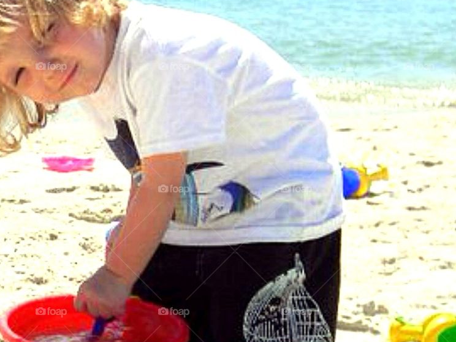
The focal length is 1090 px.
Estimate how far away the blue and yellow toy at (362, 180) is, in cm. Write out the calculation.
Edge pixels: (342, 178), (388, 178)
Physical size ≈ 17.1 cm
Apparent size = 388 − 342 = 46 px
Depth = focal length × physical size ÷ apparent size = 1090 × 17.1 ÷ 46 = 405.2 cm
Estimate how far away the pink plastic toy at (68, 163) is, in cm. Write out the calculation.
Edge pixels: (42, 164), (94, 164)
Physical size ≈ 20.5 cm
Apparent size = 94 − 42 = 52 px
Depth = focal length × physical size ÷ apparent size = 1090 × 20.5 ÷ 52 = 429.7 cm
